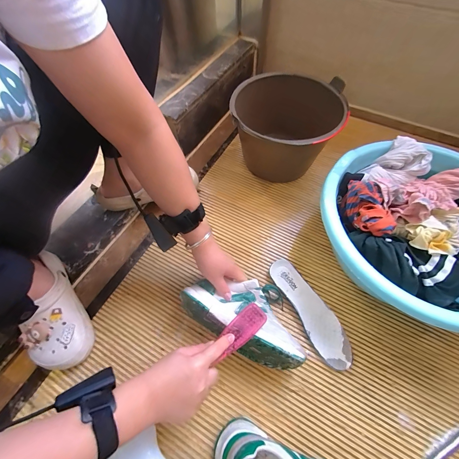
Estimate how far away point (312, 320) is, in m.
0.484
